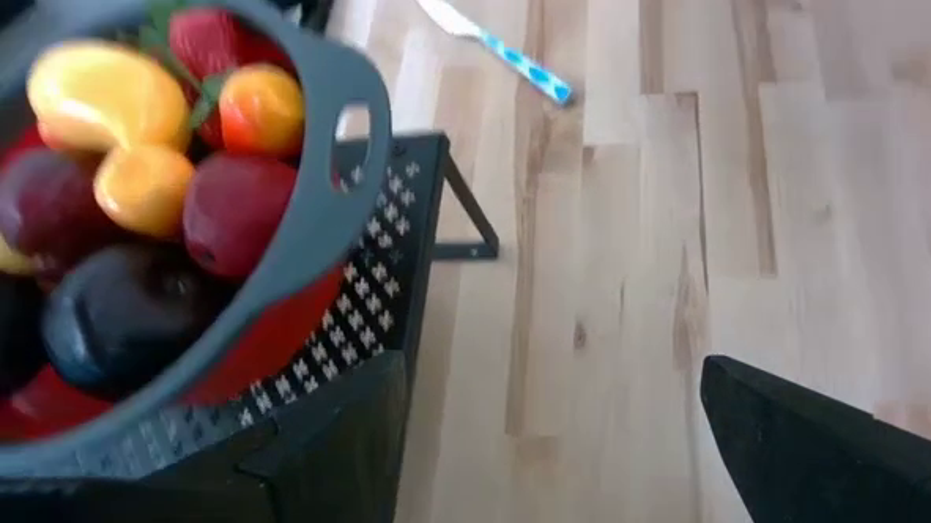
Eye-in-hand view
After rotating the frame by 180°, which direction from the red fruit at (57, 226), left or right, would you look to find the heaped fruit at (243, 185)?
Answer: Left
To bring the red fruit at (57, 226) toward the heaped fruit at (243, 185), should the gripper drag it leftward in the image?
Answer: No
